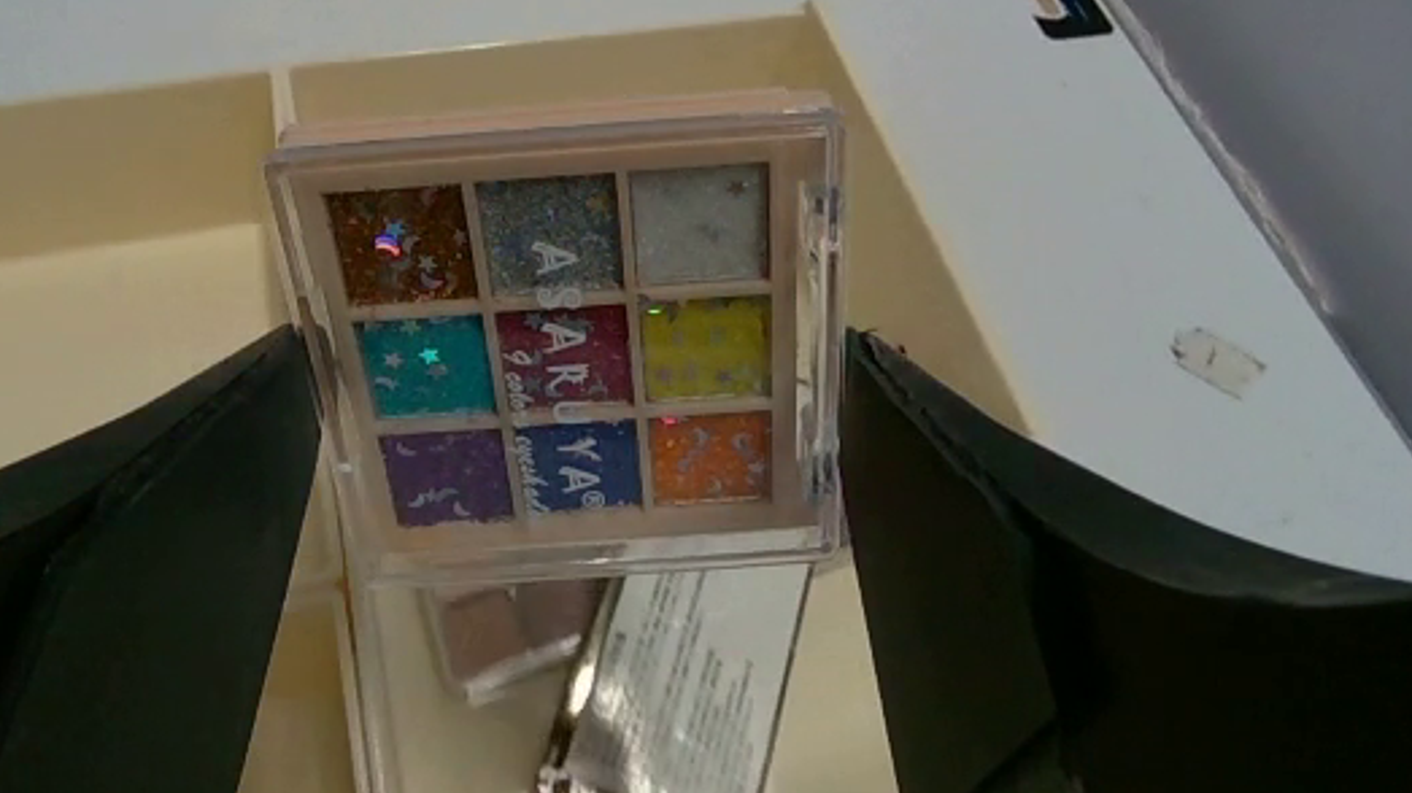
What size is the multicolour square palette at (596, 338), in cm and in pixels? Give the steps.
Physical size ≈ 6.6 cm
Edges: (317, 359), (839, 320)
Apparent size = √((839 − 317)² + (359 − 320)²) = 523 px
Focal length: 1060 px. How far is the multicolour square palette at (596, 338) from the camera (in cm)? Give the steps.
Distance = focal length × physical size ÷ apparent size = 1060 × 6.6 ÷ 523 = 13.4 cm
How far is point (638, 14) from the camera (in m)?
0.425
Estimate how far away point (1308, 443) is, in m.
0.347
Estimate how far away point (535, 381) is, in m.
0.136
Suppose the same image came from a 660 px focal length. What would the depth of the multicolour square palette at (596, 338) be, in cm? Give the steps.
Distance = focal length × physical size ÷ apparent size = 660 × 6.6 ÷ 523 = 8.3 cm
